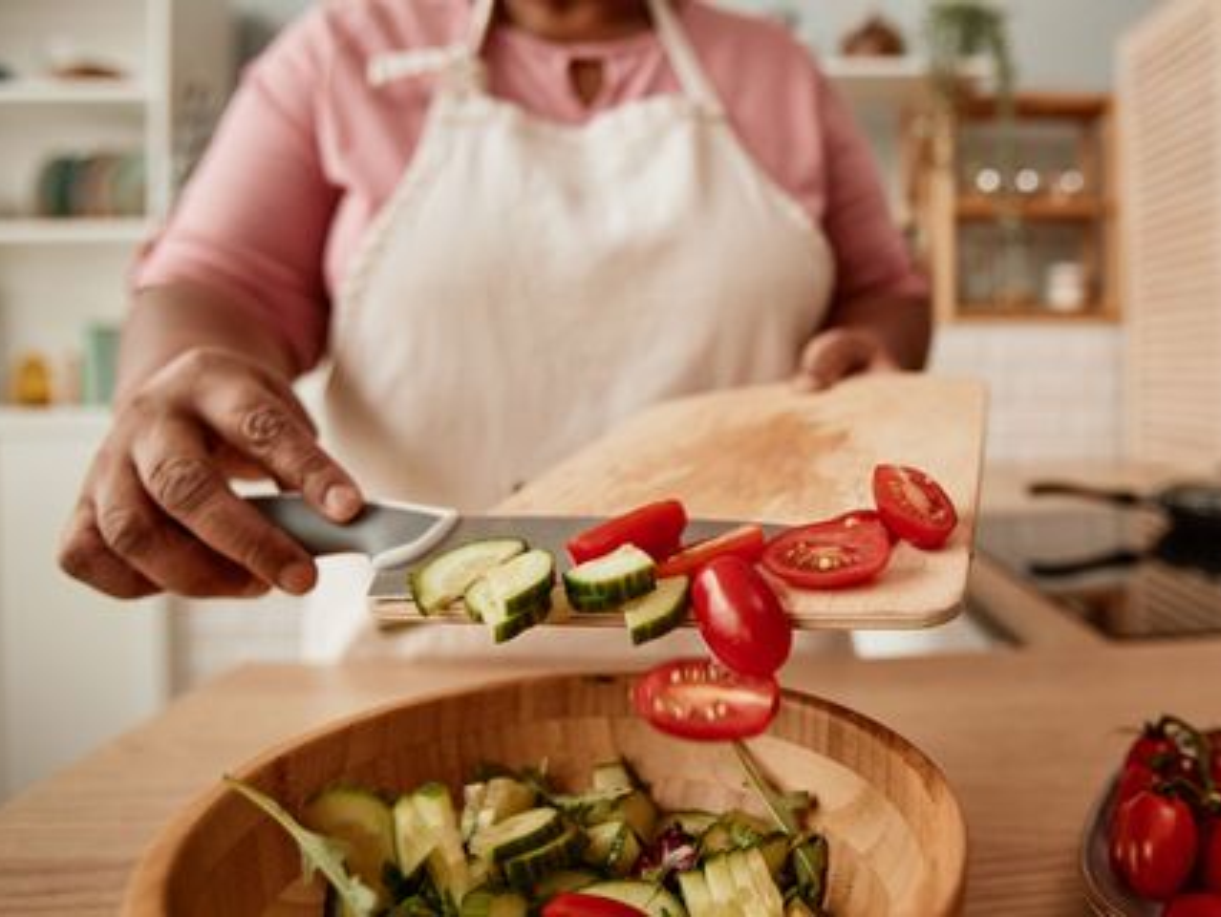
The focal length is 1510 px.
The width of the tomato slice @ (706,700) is 2.8 centimetres.
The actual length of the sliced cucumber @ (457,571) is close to 4.5 centimetres.
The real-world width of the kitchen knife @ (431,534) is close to 3.6 centimetres.
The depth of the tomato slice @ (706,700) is 52.8 centimetres.
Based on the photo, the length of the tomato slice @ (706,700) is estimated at 5.1 centimetres.
